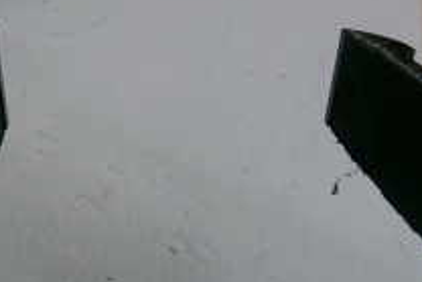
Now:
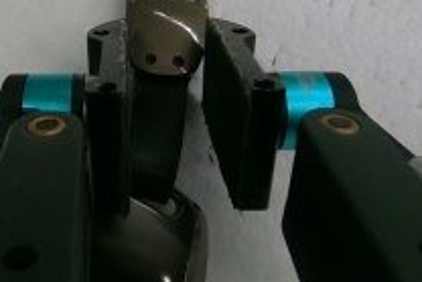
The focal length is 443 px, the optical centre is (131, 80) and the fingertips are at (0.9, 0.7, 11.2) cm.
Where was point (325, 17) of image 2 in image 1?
[15, 238]
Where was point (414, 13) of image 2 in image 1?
[73, 225]
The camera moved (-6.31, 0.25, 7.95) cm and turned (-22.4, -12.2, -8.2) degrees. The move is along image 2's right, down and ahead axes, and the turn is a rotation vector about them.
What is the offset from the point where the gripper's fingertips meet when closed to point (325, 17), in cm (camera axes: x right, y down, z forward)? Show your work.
In image 1: (15, 238)
Lens distortion: small
Without the rotation = (15, 238) rotated by (22.4, 12.2, 8.2) degrees = (109, 46)
Shift in x = 109 - 325 = -216 px
Pixels from centre = 109 - 131 = -22 px
Depth = (focal length * move right - pixels from centre * move ahead) / shift = (443 * (-6.31) - (-22) * 7.95) / (-216) = (-2795.33 - (-174.9)) / (-216) = -2620.43 / (-216) = 12.1 cm
Right of the camera = (x - centre x) * depth / focal length = (325 - 131) * 12.1 / 443 = 5.3 cm
Down from the camera = (y - centre y) * depth / focal length = (17 - 80) * 12.1 / 443 = -1.7 cm
Offset = (right, down, depth) - fingertips = (5.3, -1.7, 12.1) - (0.9, 0.7, 11.2) = (4.4, -2.4, 0.9) cm
Would the fingertips close on that exact spot? no
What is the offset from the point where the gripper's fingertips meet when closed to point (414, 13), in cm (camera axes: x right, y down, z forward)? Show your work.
In image 1: (73, 225)
Lens distortion: small
Without the rotation = (73, 225) rotated by (22.4, 12.2, 8.2) degrees = (162, 44)
Shift in x = 162 - 414 = -252 px
Pixels from centre = 162 - 131 = 31 px
Depth = (focal length * move right - pixels from centre * move ahead) / shift = (443 * (-6.31) - 31 * 7.95) / (-252) = (-2795.33 - 246.45) / (-252) = -3041.78 / (-252) = 12.1 cm
Right of the camera = (x - centre x) * depth / focal length = (414 - 131) * 12.1 / 443 = 7.7 cm
Down from the camera = (y - centre y) * depth / focal length = (13 - 80) * 12.1 / 443 = -1.8 cm
Offset = (right, down, depth) - fingertips = (7.7, -1.8, 12.1) - (0.9, 0.7, 11.2) = (6.8, -2.5, 0.9) cm
Would the fingertips close on that exact spot? no
